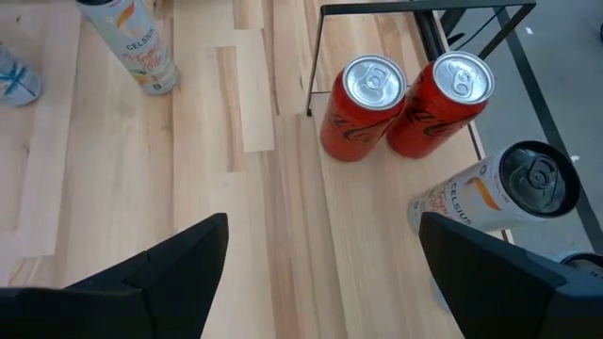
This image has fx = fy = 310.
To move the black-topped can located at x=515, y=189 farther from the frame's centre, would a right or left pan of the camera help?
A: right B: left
B

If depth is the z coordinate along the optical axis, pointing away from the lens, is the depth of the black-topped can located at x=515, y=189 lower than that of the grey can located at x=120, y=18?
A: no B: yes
B

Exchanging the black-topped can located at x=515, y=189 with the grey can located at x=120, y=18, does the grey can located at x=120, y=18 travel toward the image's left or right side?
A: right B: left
A

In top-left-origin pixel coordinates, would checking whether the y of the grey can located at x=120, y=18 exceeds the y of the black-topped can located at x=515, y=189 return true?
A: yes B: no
B

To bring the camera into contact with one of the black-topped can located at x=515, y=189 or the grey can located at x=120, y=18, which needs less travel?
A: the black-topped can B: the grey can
A

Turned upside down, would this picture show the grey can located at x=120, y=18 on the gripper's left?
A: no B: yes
A

